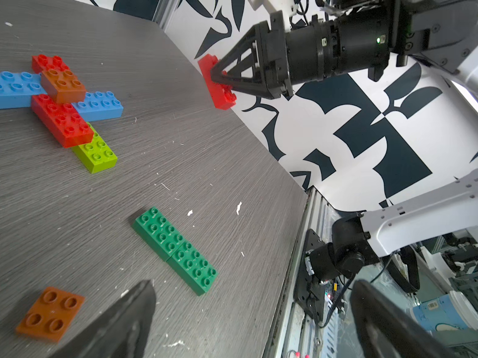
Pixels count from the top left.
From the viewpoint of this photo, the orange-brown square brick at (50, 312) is 17.2 centimeters away.
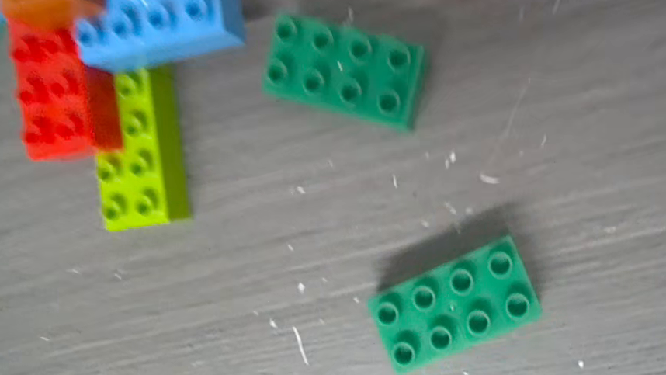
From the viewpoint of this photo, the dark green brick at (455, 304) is 20.6 centimeters away.
